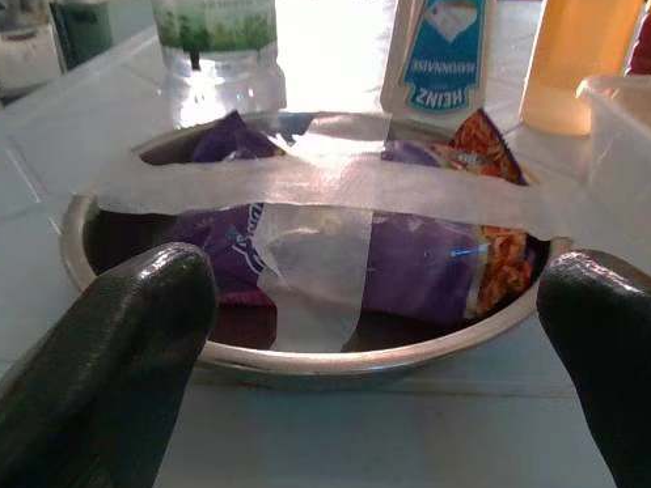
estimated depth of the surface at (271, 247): 6.4 inches
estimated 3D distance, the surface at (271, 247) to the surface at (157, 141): 3.7 inches
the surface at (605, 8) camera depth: 11.2 inches
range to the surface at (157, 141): 8.8 inches
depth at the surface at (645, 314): 2.7 inches
